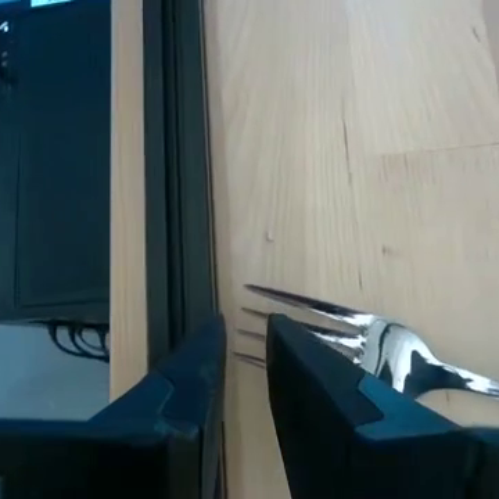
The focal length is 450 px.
Which one, up or down in the camera frame, makes the tool point straight at the fork located at column 379, row 344?

down

Relative to the gripper, is the fork located at column 379, row 344 on the left?

no

How much distance separates the camera from the fork located at column 379, row 344?

approximately 14.0 centimeters

